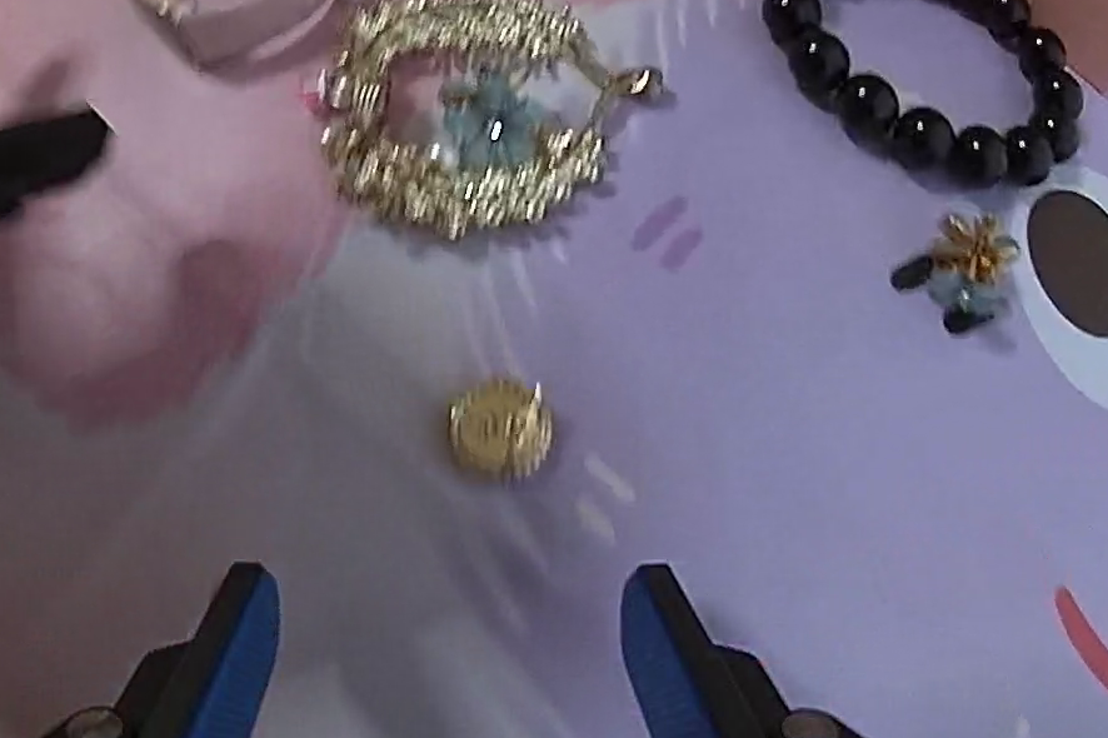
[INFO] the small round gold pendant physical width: 2.1 cm.
